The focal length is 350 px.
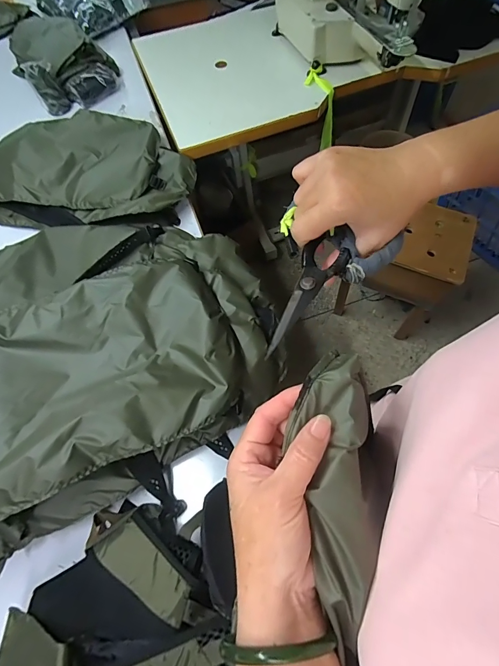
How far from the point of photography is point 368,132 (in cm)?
141.0

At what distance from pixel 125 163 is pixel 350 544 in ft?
2.807

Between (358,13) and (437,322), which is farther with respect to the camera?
(437,322)

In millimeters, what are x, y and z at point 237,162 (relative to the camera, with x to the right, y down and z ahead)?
(-46, -691, 1308)

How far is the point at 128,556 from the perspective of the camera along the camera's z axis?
0.505 m

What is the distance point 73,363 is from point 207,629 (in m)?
0.376

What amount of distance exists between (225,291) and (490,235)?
136.9 centimetres

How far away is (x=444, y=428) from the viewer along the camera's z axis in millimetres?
250

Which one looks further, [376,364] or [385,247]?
[376,364]

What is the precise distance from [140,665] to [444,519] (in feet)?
1.373

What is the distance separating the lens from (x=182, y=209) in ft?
2.569

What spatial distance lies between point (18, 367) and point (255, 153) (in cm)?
119.8

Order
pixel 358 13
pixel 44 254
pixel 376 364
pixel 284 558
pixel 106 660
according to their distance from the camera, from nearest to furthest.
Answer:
pixel 284 558, pixel 106 660, pixel 44 254, pixel 358 13, pixel 376 364

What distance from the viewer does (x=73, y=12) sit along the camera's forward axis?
1.061 m

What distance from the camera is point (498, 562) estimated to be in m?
0.194

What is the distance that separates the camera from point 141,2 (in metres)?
1.068

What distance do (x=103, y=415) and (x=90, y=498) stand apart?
0.137 meters

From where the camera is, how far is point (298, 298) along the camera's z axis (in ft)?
0.864

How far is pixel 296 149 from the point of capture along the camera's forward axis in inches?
54.40

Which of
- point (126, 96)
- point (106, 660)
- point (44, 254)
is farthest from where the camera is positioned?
point (126, 96)

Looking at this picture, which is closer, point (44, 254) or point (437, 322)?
point (44, 254)

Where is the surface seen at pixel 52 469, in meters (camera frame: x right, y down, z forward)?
(-0.238, 0.159, 0.475)

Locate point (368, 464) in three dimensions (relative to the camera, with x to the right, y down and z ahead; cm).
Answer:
(11.6, 12.1, 34.8)
